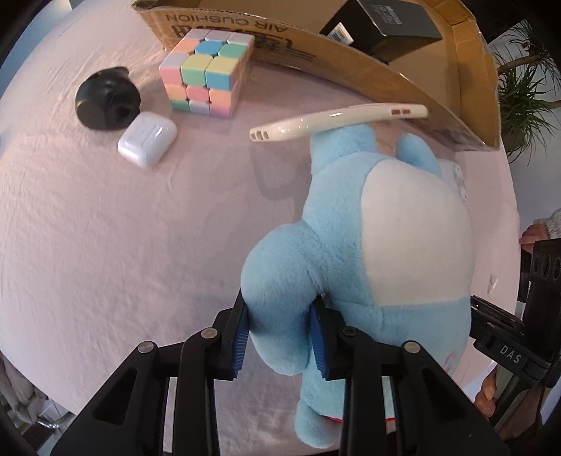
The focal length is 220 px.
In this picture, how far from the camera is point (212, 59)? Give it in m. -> 0.101 m
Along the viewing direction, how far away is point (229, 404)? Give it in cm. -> 13.3 cm
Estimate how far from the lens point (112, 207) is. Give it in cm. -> 12.9 cm
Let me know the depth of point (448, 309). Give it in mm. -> 79 mm
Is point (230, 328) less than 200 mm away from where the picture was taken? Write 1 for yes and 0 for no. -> 1
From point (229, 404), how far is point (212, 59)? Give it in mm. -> 255 mm
